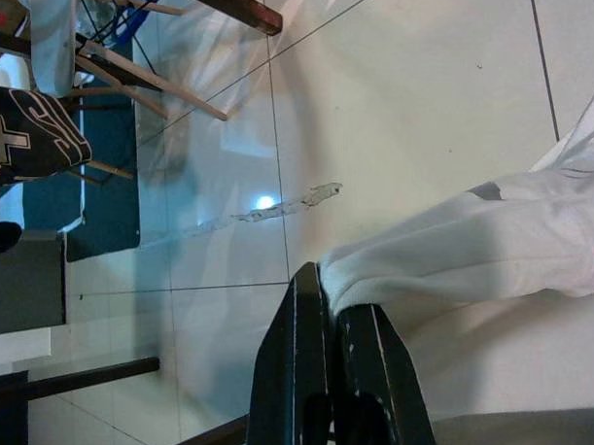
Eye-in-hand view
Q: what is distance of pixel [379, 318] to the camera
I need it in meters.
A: Roughly 0.077 m
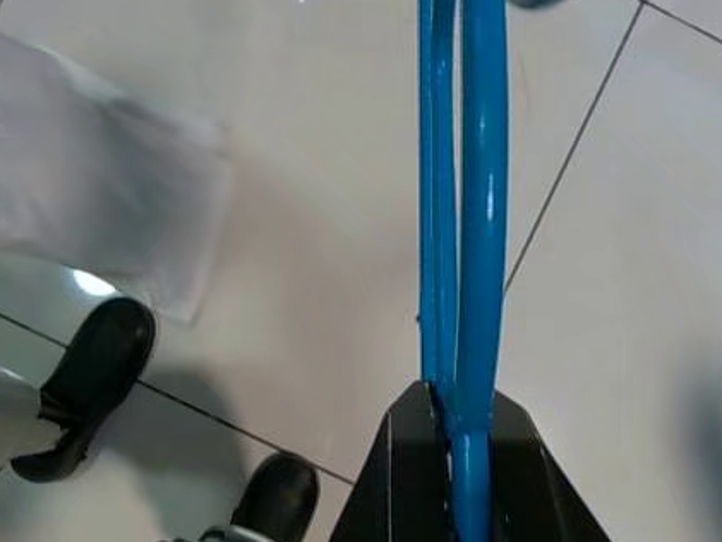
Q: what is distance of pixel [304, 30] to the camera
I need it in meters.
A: Roughly 0.712 m
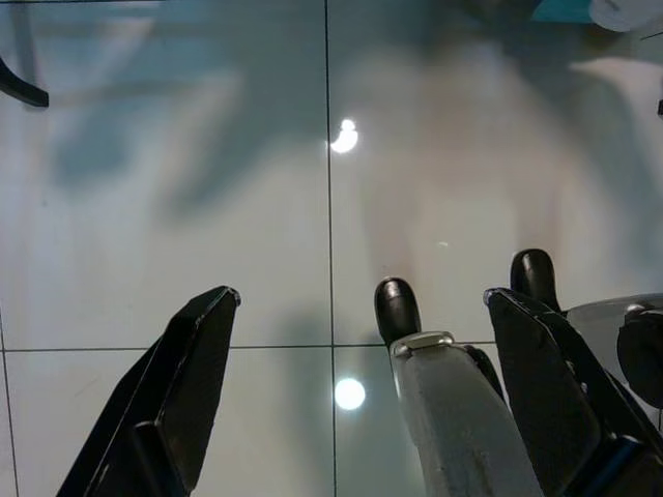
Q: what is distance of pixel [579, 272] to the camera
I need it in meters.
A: Roughly 0.697 m
